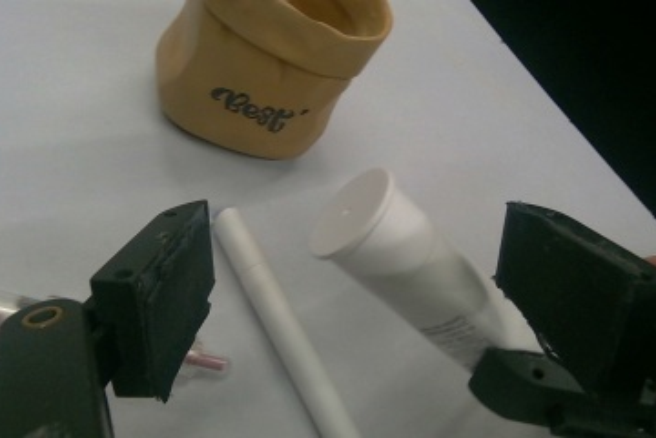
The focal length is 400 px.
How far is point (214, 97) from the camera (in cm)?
16.0
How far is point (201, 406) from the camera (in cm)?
13.0
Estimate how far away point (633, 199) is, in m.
0.400
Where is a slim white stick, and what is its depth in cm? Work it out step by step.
Pixel: (281, 320)
Edge pixels: (269, 335), (296, 320)
Size in the image = √((296 - 269)² + (335 - 320)²) = 31 px
Real size ≈ 1.2 cm
Depth = focal length · real size / size in the image = 400 · 1.2 / 31 = 15.5 cm
